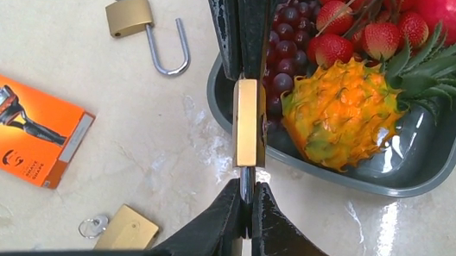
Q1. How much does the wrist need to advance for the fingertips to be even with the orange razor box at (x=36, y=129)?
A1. Roughly 18.6 centimeters.

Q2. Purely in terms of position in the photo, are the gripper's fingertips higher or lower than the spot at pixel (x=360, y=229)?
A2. In the photo, the gripper's fingertips appear higher than the spot at pixel (x=360, y=229).

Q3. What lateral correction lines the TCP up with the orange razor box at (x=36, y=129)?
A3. For the orange razor box at (x=36, y=129): 26.2 centimeters left.

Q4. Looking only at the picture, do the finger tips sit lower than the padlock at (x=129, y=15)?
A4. Yes.

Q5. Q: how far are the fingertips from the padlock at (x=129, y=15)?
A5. I'd put it at 38.1 centimeters.

